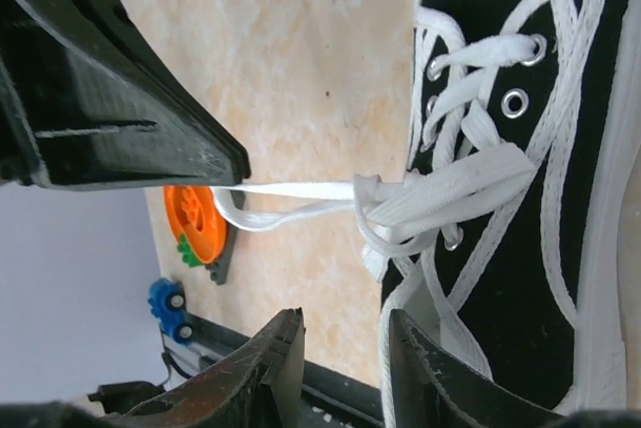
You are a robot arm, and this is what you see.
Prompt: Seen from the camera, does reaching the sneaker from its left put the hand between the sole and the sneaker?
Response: no

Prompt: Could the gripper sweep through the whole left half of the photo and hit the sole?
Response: no

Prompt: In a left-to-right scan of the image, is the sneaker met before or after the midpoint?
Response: after

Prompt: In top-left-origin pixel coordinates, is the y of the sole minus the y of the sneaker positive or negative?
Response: positive

